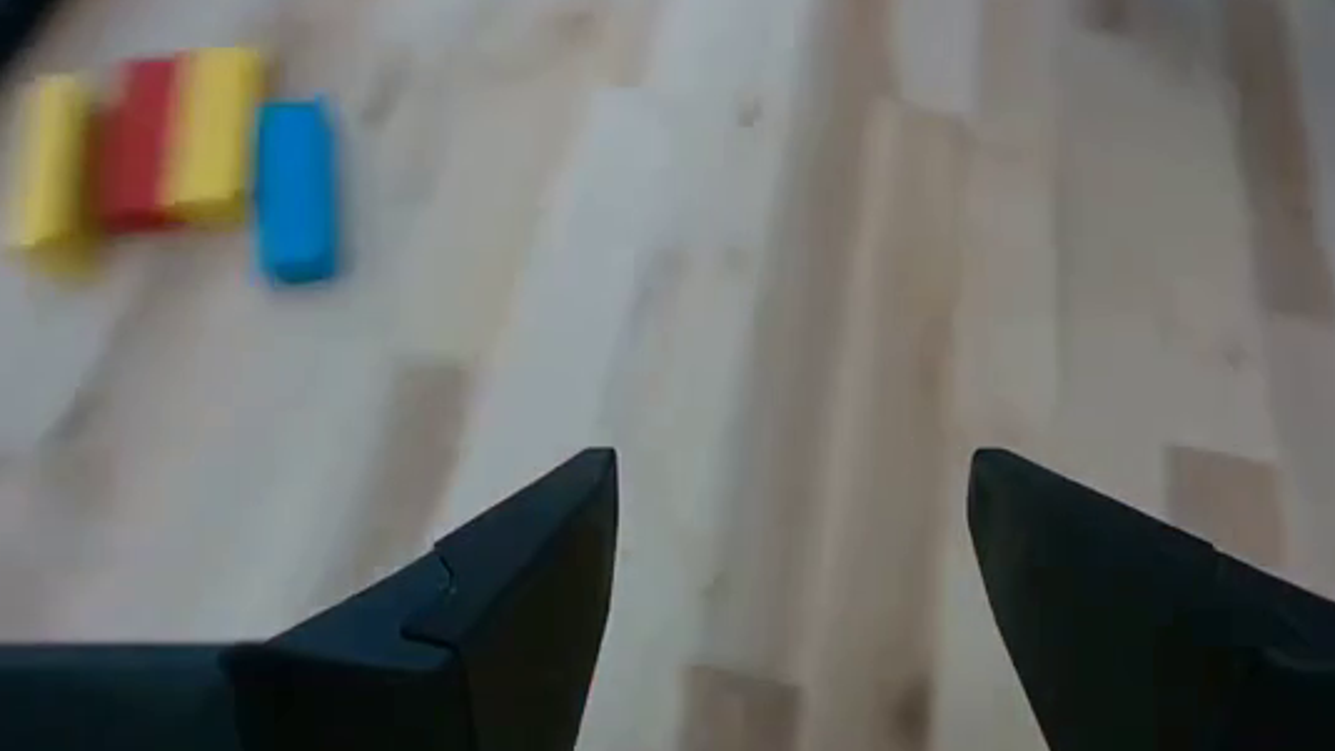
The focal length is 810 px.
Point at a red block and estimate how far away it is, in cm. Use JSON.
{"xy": [133, 135], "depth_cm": 30.1}
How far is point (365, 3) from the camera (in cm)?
36.0
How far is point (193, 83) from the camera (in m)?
0.31
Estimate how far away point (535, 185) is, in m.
0.33
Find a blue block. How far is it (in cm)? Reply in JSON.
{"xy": [295, 190], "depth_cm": 30.0}
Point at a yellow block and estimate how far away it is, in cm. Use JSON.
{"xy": [223, 73], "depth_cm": 31.6}
